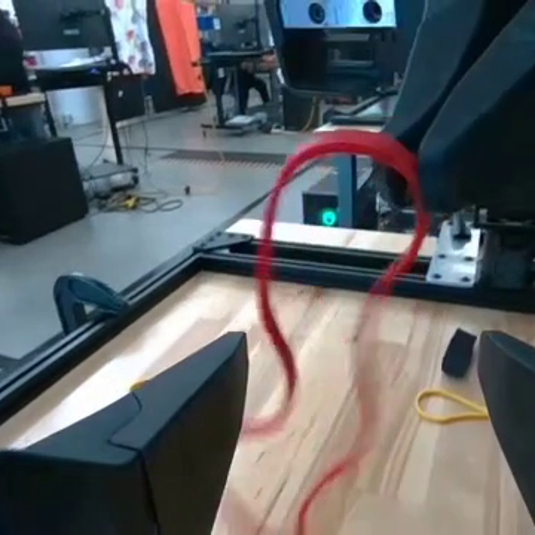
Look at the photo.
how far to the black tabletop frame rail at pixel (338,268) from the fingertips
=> It measures 44.9cm.
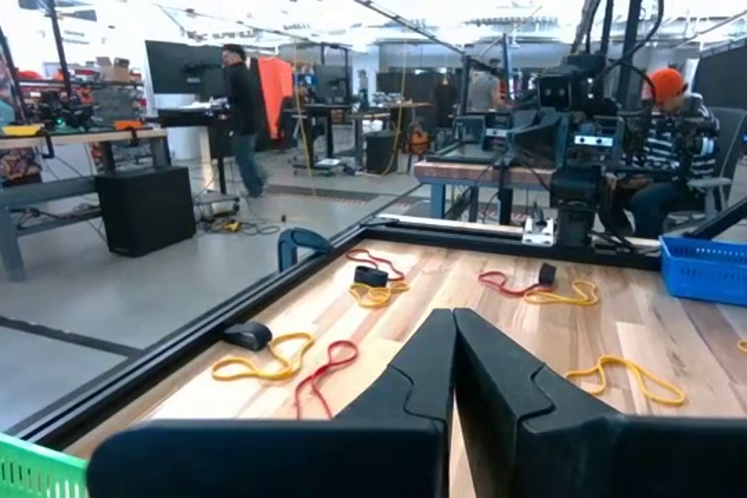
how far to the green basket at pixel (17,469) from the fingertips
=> It measures 28.9cm.
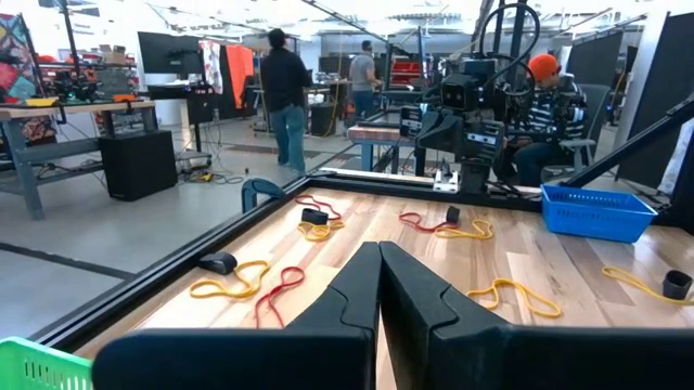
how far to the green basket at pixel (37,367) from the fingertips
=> It measures 28.9cm.
